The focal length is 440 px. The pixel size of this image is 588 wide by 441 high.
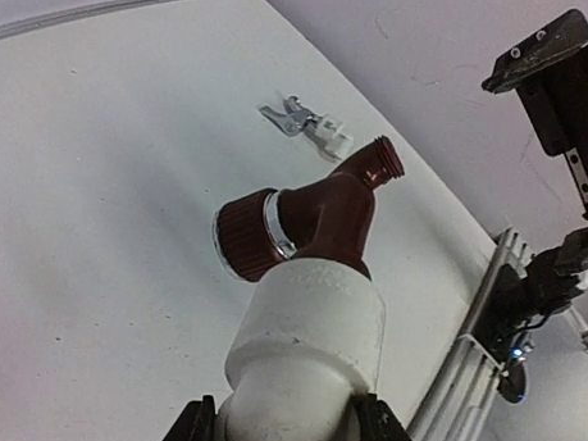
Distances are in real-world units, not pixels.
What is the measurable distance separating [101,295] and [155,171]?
0.537ft

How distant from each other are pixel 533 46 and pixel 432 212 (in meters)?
0.540

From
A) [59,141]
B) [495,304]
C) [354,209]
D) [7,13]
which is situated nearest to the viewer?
[354,209]

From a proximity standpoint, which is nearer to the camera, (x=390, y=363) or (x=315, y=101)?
(x=390, y=363)

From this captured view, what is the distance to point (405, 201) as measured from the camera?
2.242 feet

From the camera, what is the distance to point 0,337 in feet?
1.019

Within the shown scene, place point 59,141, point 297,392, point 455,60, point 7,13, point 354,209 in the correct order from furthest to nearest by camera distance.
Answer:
point 455,60 > point 7,13 > point 59,141 > point 354,209 > point 297,392

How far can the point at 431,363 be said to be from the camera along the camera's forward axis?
541 mm

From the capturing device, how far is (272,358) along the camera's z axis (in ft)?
0.295

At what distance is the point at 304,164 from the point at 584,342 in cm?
69.5

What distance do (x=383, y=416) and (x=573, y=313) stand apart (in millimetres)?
889

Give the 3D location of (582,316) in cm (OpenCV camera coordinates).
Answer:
(59.3, 20.4, 75.3)

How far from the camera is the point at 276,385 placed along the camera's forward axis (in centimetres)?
8.4

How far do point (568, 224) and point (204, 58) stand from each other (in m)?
0.689

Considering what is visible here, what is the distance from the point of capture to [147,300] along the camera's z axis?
40.2 cm

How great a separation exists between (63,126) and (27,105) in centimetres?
5.5

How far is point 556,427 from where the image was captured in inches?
23.03

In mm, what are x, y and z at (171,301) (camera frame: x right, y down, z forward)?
(-121, 81, 413)

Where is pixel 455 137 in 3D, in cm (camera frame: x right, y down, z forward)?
(29.4, -14.8, 74.8)

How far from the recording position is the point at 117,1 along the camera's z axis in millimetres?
604

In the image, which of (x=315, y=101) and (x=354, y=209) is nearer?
(x=354, y=209)

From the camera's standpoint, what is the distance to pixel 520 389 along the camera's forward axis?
0.579 metres
